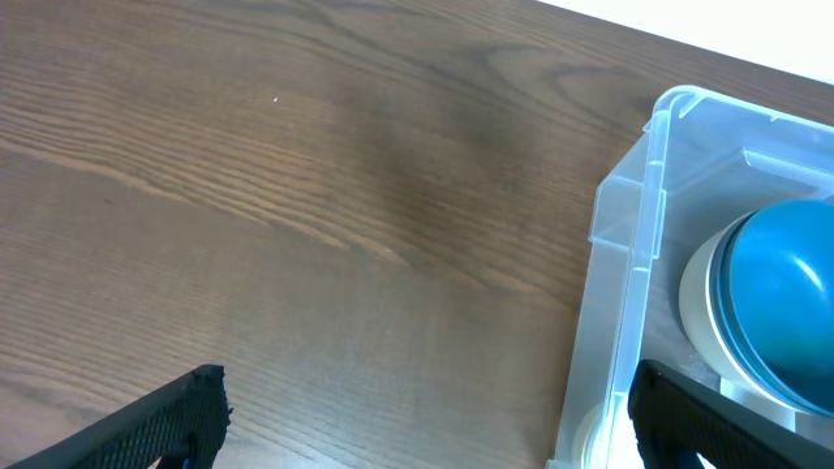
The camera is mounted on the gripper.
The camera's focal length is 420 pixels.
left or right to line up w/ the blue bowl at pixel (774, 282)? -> right
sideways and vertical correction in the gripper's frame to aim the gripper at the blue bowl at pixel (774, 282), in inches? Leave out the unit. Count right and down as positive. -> 12.7, 5.3
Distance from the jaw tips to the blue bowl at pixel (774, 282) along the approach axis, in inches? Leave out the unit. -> 10.0
